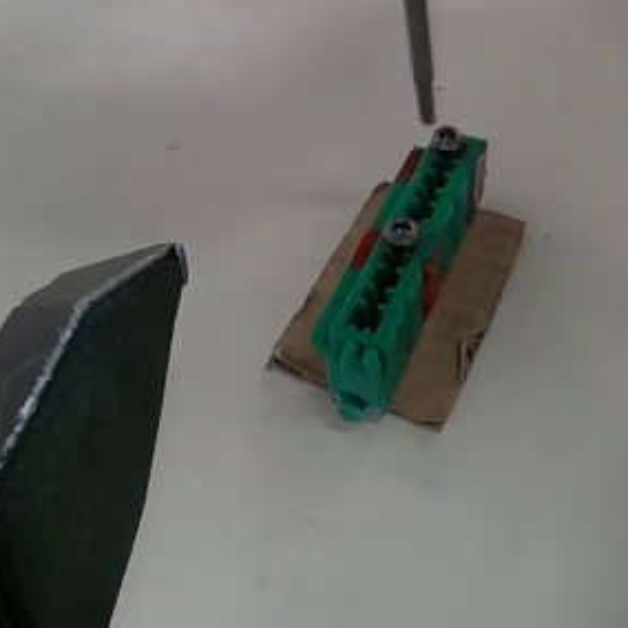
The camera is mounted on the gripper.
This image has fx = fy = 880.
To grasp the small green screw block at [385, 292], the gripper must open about 14 millimeters.
